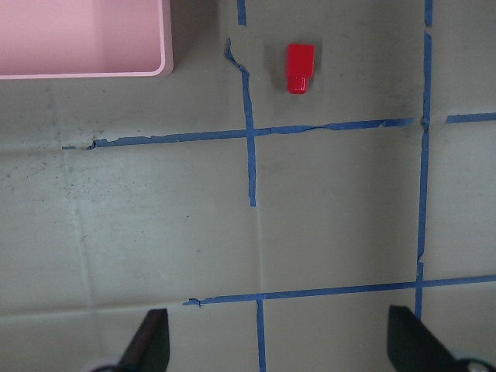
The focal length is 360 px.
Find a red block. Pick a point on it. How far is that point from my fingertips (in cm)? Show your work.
Where the fingertips would meet: at (276, 318), depth ≈ 16.0 cm
Red block: at (300, 67), depth ≈ 43.6 cm
Ahead = object depth - fingertip depth = 43.6 - 16.0 = 27.6 cm
Right of the fingertips ≈ 4.7 cm
Down from the fingertips ≈ -20.2 cm
Straight-line distance = √(ahead² + right² + down²) = √(27.6² + 4.7² + (-20.2)²) = 34.5 cm
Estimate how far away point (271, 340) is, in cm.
54.3
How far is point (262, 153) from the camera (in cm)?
48.6
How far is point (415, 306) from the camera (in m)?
0.540
